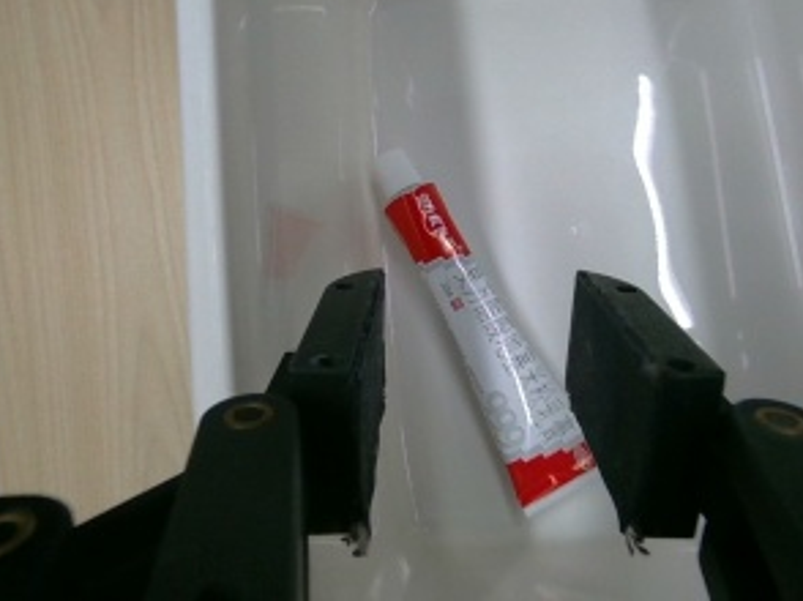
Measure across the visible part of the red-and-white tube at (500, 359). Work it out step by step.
Real size ≈ 12.7 cm
Opposite edges: (411, 165), (561, 490)
Apparent size = sqrt((561 - 411)^2 + (490 - 165)^2) = 358 px
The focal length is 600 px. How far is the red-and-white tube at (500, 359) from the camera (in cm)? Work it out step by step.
Depth = focal length * real size / apparent size = 600 * 12.7 / 358 = 21.3 cm
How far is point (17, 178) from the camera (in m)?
0.248
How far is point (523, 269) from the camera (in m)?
0.222
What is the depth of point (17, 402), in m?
0.236
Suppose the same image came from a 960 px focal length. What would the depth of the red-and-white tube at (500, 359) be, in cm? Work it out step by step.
Depth = focal length * real size / apparent size = 960 * 12.7 / 358 = 34.1 cm
